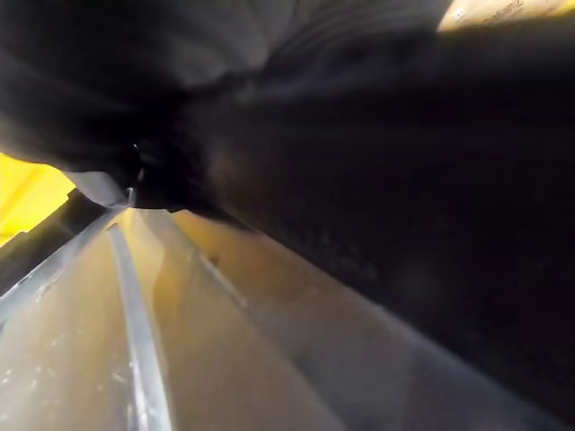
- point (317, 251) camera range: 72 mm.
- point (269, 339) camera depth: 66 mm.
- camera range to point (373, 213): 60 mm.
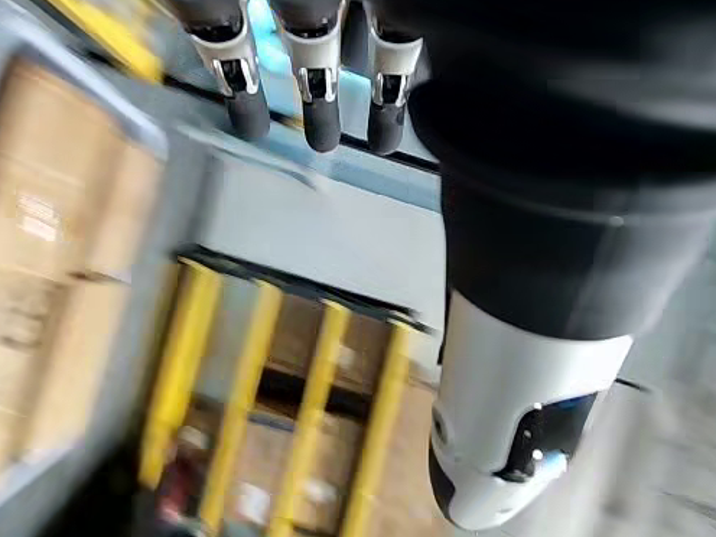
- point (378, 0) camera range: 64 mm.
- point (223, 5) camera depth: 97 mm.
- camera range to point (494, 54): 61 mm.
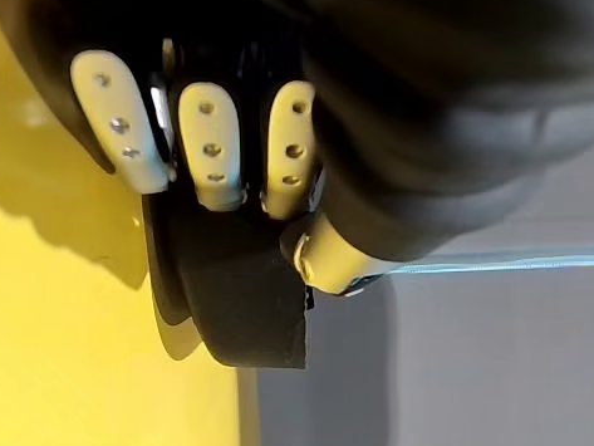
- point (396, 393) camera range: 728 mm.
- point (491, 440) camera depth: 754 mm.
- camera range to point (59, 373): 99 mm.
